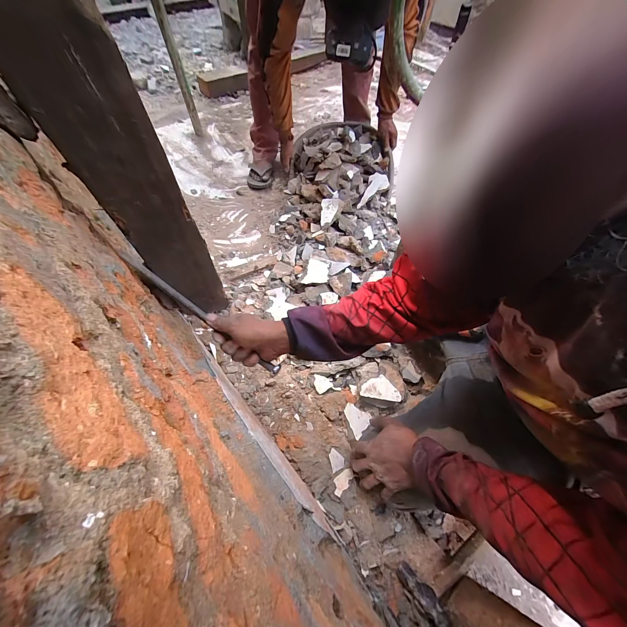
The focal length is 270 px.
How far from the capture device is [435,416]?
495 millimetres

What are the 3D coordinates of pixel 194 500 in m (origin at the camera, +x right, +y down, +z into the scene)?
(-0.060, 0.095, 0.136)

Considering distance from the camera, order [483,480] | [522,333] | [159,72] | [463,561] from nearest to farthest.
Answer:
[522,333] → [483,480] → [463,561] → [159,72]

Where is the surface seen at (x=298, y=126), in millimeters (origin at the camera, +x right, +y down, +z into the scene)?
(-73, -929, 1330)

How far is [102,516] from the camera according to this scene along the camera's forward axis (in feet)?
0.244

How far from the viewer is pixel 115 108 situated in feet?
1.058

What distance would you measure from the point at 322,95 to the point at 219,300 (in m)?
1.476

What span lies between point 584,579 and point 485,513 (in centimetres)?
9.2

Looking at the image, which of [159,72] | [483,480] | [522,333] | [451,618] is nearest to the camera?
[522,333]

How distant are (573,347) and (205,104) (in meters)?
1.773

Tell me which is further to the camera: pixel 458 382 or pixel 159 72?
pixel 159 72

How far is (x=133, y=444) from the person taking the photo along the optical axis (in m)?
0.107

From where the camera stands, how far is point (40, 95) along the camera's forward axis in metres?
0.278

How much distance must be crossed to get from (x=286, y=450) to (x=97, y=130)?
617 millimetres

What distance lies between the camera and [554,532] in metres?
0.273

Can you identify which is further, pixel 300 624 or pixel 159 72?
pixel 159 72

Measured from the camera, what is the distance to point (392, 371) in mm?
707

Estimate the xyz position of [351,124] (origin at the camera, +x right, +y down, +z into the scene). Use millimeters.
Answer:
(151, -741, 1050)

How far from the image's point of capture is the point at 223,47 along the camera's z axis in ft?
5.744

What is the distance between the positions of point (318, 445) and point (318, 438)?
14mm

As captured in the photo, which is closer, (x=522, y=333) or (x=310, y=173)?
(x=522, y=333)

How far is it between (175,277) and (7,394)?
0.522 meters

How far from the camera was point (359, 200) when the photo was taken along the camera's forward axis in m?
1.001
